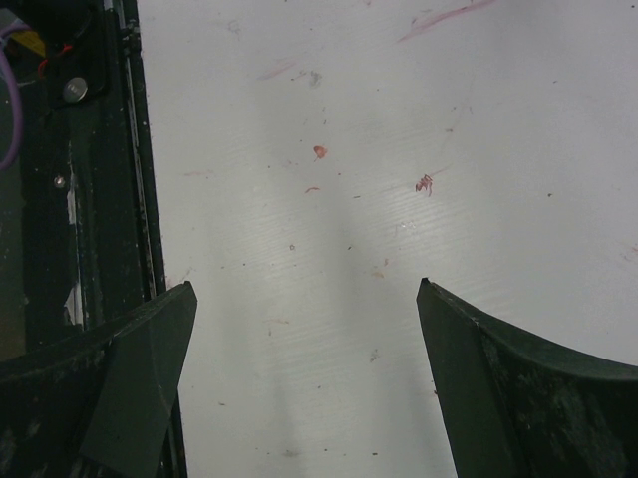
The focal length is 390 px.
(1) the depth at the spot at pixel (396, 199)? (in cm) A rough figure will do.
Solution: Close to 31 centimetres.
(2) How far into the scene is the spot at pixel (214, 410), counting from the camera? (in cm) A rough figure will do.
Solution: 31 centimetres or so.
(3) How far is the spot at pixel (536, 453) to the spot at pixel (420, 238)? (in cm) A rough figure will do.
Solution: approx 24 centimetres
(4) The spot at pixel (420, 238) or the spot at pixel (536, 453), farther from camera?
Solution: The spot at pixel (420, 238) is more distant.
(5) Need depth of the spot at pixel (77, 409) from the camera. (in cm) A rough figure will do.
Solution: 8 centimetres, roughly.
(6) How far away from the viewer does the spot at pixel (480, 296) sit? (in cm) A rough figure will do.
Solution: Depth: 28 centimetres.
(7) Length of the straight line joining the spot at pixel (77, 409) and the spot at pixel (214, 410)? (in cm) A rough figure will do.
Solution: About 25 centimetres apart.
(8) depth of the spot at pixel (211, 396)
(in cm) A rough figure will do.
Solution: Depth: 31 centimetres.
